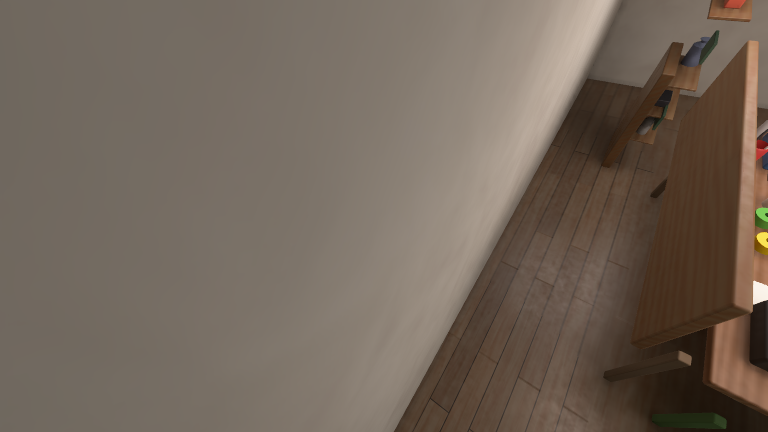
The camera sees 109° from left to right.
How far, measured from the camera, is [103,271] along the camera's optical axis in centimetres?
13.7

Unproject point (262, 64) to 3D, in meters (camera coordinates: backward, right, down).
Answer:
(-0.159, -0.069, -0.087)

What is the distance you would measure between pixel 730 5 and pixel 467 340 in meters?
2.80

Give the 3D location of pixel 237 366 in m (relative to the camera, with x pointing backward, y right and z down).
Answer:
(-0.250, -0.132, 0.136)

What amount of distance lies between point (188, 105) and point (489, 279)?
95.98 inches

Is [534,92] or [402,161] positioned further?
[534,92]

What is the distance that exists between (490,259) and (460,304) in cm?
61.9

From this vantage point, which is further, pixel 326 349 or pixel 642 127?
pixel 642 127

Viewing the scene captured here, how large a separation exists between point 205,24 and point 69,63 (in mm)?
54

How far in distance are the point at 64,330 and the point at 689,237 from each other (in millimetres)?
1854

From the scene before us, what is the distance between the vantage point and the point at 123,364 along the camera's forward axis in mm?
164

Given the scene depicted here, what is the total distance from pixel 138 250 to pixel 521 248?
264.8 centimetres

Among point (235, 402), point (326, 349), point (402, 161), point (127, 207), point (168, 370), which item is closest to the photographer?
point (127, 207)

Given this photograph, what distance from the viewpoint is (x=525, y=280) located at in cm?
225.3

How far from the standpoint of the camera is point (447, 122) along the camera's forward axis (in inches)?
16.36

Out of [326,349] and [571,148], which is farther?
[571,148]

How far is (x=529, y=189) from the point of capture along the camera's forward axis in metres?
2.78

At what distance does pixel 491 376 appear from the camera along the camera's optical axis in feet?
6.23

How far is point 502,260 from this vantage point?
2.38m

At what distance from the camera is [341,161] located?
25.1cm

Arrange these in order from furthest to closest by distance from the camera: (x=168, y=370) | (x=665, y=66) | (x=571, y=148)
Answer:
(x=571, y=148) → (x=665, y=66) → (x=168, y=370)

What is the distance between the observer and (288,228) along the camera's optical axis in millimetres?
231

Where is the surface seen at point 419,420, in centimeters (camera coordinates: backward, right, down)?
(-180.9, 23.2, 133.4)
